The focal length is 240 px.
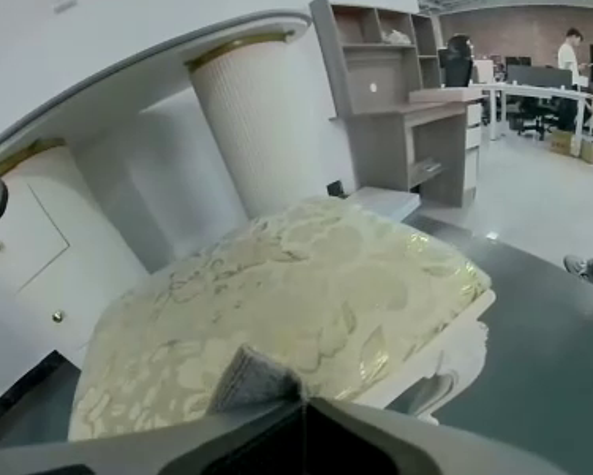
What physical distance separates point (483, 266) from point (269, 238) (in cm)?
76.2

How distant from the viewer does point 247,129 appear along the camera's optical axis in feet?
1.990

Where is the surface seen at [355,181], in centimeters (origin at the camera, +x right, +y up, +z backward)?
(36.0, 35.5, -146.4)

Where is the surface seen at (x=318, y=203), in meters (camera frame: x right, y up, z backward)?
(0.025, 0.040, -0.276)

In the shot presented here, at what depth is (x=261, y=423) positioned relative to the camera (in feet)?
0.238

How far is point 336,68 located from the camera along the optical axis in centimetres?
111.1

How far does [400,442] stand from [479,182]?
94.77 inches

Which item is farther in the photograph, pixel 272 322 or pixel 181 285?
pixel 181 285

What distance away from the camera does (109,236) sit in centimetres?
59.7

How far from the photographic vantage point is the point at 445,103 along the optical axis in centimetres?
107.1

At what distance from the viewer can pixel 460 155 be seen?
1.379m

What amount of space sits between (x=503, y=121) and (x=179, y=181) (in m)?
4.800

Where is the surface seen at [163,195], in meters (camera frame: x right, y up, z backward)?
(-0.563, 0.192, -0.956)

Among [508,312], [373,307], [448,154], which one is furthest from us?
[448,154]

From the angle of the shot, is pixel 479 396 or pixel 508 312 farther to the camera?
pixel 508 312

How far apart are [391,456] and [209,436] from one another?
0.059 meters

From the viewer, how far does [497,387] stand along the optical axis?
348 mm

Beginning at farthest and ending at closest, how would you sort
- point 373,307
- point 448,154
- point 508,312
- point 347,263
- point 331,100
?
point 448,154 > point 331,100 > point 508,312 > point 347,263 > point 373,307

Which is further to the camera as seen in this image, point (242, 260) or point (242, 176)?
point (242, 176)

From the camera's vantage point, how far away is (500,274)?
23.64 inches

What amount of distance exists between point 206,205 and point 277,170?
0.534 meters

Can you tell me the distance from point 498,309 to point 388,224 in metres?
0.591

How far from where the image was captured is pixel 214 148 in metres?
1.013
